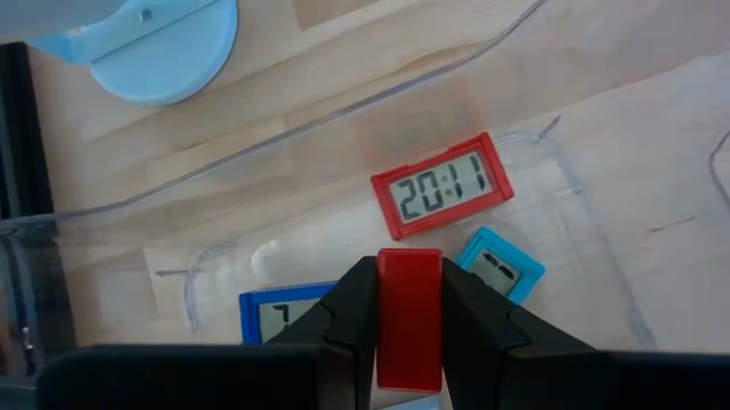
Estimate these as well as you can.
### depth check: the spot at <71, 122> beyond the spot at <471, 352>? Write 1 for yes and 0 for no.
1

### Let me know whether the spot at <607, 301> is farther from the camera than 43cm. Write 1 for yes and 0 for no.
0

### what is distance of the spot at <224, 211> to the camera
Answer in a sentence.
The camera depth at the spot at <224, 211> is 21.8cm.

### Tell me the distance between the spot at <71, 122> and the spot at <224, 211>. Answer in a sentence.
The 3D distance between the spot at <71, 122> and the spot at <224, 211> comes to 12.9cm.

